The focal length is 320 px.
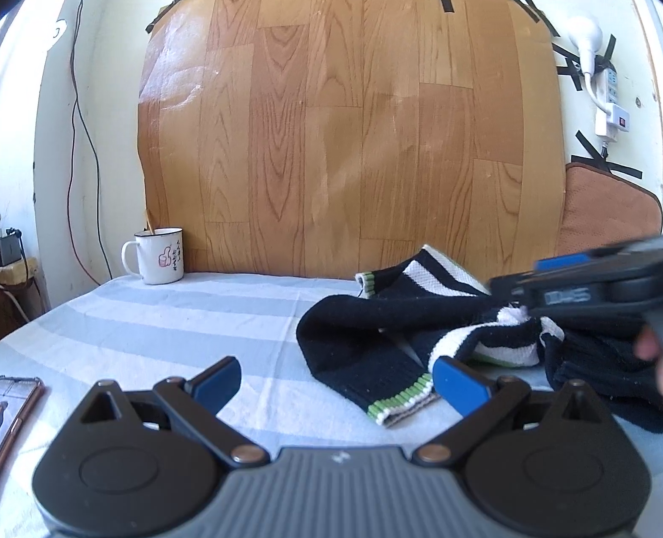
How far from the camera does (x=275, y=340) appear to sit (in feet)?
0.991

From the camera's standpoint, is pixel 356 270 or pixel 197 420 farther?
pixel 356 270

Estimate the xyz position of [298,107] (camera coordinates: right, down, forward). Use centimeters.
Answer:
(-5.2, -25.1, 44.1)

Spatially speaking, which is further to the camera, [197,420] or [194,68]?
[194,68]

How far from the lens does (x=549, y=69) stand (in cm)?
36.9

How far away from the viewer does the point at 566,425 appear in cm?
5.5

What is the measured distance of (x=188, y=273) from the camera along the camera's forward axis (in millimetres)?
525

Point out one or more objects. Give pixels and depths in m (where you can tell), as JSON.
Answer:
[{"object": "white mug", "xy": [158, 256], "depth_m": 0.461}, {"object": "striped bed sheet", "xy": [164, 317], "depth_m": 0.341}, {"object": "brown cushion", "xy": [612, 212]}, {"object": "big wood-look board", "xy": [354, 131], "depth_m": 0.448}, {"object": "dark sweater", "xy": [367, 334], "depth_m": 0.279}, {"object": "phone", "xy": [14, 402]}]

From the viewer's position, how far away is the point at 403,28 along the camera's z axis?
1.291ft

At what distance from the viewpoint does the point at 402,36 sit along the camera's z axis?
1.306ft

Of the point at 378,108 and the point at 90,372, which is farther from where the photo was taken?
the point at 378,108

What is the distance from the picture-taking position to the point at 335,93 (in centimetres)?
43.1

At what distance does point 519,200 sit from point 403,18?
358mm

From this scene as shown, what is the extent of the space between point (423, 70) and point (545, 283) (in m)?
0.432

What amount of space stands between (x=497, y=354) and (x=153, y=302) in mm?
412

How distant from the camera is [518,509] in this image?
0.035 metres

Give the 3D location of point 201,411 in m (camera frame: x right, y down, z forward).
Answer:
(-0.036, 0.038, 0.074)

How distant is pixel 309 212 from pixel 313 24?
32.4 cm
